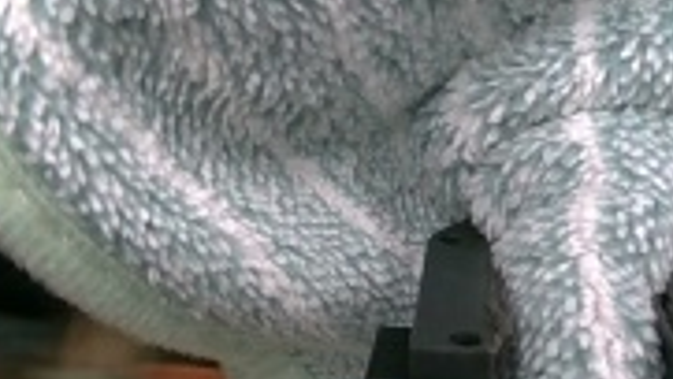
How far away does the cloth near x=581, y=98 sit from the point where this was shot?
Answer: The depth is 9.5 centimeters.
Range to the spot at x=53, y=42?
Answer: Roughly 9.4 centimeters.
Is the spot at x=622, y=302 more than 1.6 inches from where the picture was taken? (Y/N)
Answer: Y
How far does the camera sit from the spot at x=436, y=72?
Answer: 10.0 centimeters.
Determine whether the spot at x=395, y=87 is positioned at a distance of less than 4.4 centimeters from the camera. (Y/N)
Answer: N
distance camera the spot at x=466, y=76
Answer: Approximately 10.0 centimeters.
